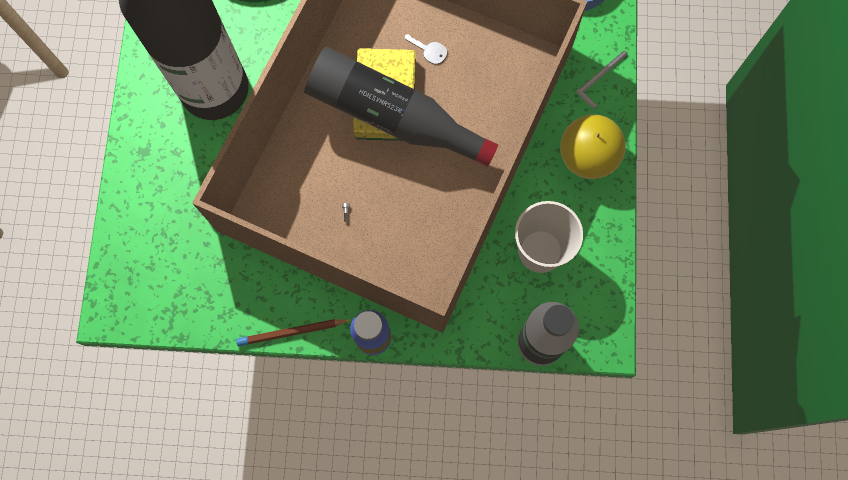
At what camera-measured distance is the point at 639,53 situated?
80.60 inches

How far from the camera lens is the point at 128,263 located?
1.12 meters

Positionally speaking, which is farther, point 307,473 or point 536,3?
point 307,473

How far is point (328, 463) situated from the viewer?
1.84 m

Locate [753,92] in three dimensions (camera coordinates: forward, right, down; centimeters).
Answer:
(183.7, 64.9, -29.1)

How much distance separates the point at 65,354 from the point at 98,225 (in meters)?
0.87

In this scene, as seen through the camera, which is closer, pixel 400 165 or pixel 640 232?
pixel 400 165

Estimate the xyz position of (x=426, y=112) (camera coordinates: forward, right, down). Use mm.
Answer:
(1069, 3, -146)

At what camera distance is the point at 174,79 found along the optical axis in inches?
41.36

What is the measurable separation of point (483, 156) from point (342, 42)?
0.25 meters

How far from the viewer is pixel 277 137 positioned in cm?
115.3

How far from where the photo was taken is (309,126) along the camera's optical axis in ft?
3.79

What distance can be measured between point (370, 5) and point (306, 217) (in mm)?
292

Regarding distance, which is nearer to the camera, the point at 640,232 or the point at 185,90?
the point at 185,90

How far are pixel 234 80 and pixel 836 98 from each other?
92.2cm

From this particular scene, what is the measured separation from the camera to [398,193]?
3.720 ft

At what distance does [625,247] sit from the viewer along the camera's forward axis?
44.01 inches
